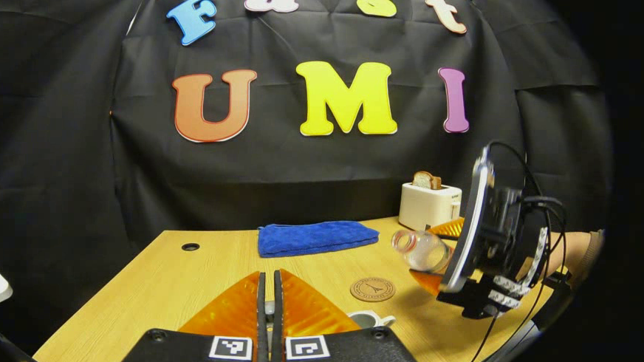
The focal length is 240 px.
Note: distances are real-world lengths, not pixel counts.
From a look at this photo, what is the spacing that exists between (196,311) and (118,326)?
0.492 feet

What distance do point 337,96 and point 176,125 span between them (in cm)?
56.5

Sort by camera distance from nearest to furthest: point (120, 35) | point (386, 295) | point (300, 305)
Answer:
point (300, 305), point (386, 295), point (120, 35)

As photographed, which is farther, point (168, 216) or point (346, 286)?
point (168, 216)

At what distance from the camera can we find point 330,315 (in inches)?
3.68

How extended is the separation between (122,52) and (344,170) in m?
1.035

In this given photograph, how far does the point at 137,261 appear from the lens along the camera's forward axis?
0.427 m

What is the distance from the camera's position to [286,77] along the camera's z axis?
0.738m

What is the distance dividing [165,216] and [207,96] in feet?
1.689

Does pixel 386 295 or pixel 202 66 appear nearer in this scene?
pixel 386 295

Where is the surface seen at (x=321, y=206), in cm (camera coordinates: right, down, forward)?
(0.0, 9.7, 78.8)

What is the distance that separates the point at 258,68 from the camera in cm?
72.7

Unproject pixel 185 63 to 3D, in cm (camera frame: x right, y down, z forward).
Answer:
(-49.0, -50.9, 67.5)

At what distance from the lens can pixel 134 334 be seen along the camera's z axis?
7.74 inches

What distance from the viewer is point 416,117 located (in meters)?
0.800

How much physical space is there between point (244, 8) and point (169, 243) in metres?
1.054

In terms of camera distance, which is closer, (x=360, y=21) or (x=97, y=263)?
(x=97, y=263)

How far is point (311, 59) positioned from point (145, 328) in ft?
3.110

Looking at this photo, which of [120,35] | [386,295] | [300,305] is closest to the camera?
[300,305]

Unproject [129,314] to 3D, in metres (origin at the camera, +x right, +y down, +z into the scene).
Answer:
(-0.305, 0.269, 0.237)

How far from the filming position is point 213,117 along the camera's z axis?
2.293 feet

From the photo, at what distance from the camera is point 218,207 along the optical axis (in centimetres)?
72.5

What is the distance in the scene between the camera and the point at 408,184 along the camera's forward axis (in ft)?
2.634
